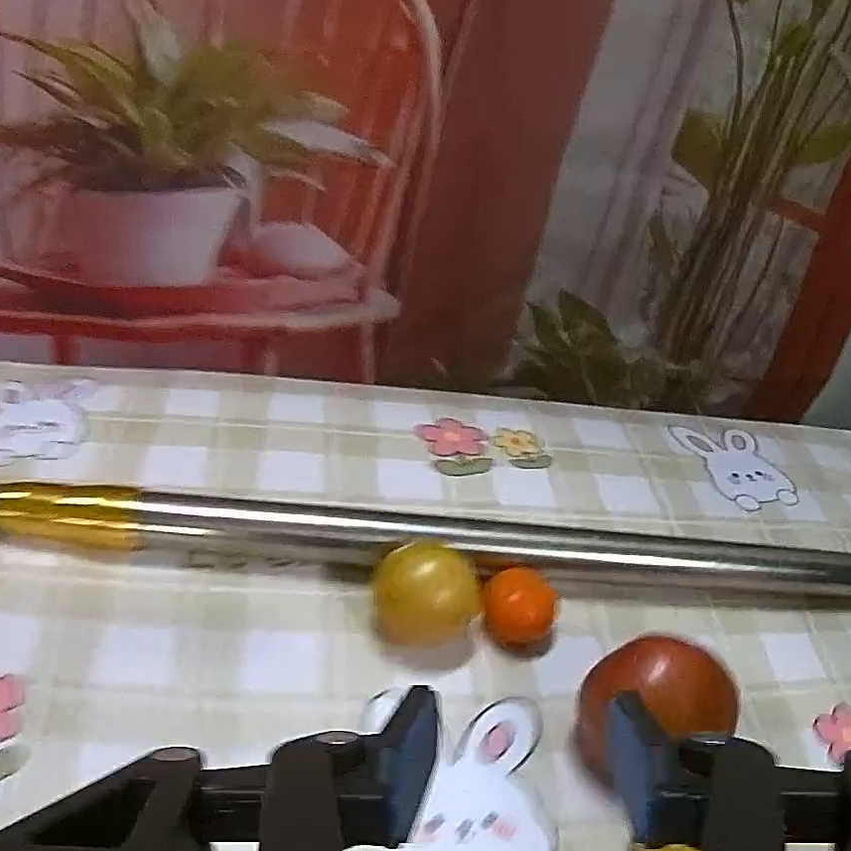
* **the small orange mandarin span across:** 3.5cm
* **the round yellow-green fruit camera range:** 31.0cm
